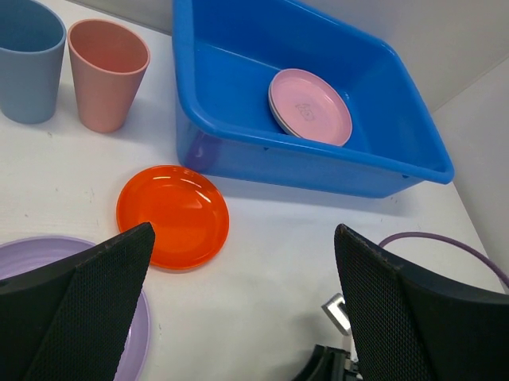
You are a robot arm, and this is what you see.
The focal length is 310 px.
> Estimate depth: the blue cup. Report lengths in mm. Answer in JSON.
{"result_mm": 350}
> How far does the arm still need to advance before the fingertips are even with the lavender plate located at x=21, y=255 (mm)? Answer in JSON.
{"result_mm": 71}
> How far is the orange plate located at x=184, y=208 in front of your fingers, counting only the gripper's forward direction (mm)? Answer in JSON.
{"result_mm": 178}
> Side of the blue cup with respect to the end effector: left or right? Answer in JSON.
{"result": "left"}
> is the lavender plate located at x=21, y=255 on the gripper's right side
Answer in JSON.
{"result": false}
